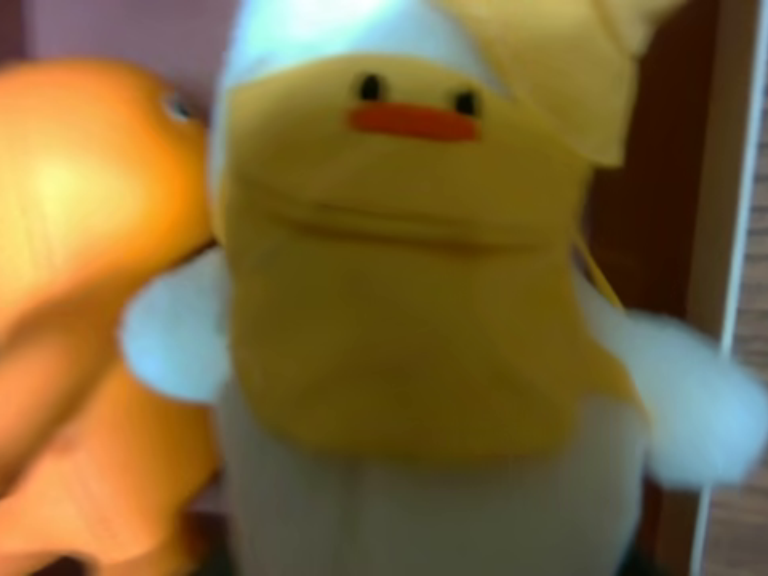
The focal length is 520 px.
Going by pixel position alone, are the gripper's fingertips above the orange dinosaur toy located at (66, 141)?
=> No.
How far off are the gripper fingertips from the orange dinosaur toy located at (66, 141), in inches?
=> That's about 4 inches.
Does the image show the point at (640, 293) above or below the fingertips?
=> In the image, the point at (640, 293) is above the fingertips.
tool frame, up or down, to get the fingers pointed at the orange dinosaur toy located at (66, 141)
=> Go up.
